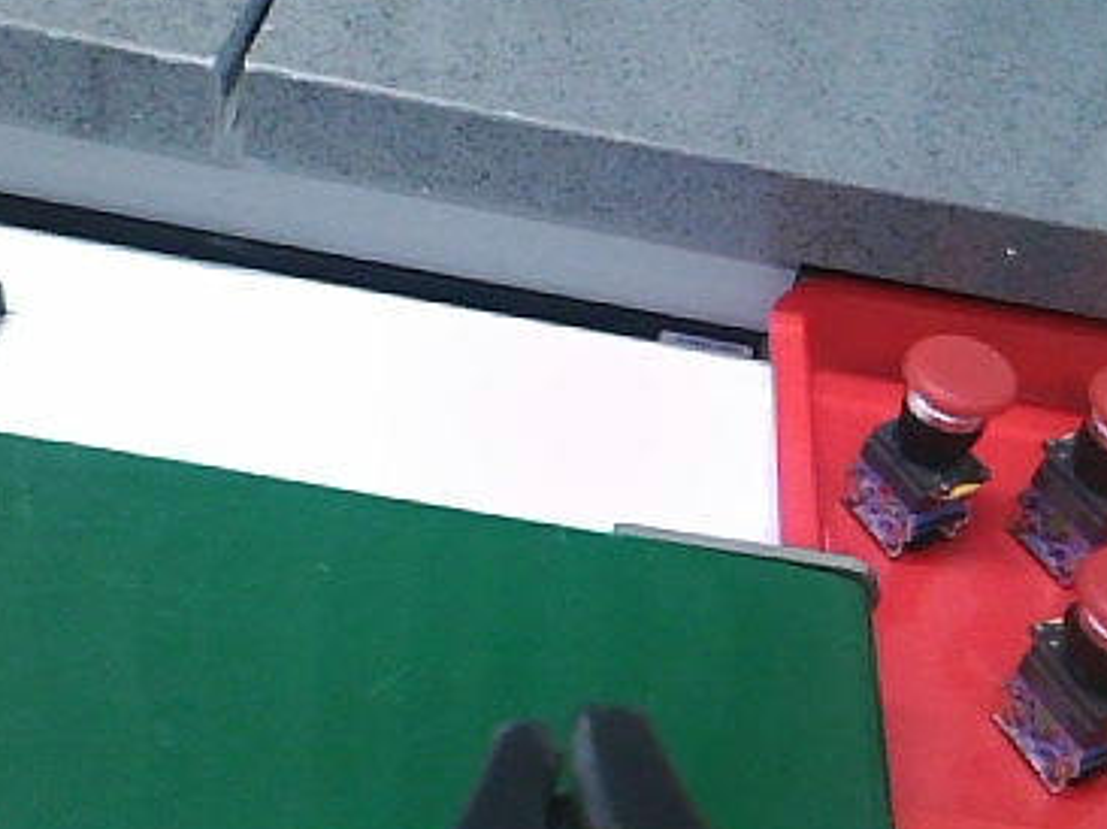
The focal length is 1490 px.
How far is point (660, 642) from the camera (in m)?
0.400
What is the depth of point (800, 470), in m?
0.515
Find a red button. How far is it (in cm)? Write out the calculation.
Pixel: (960, 373)
Opposite edges: (910, 352), (1011, 402)
Apparent span = √((1011 − 910)² + (402 − 352)²) = 113 px
Real span ≈ 3.6 cm
Distance = focal length × real span / apparent span = 1490 × 3.6 / 113 = 47.5 cm
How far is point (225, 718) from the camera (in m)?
0.362
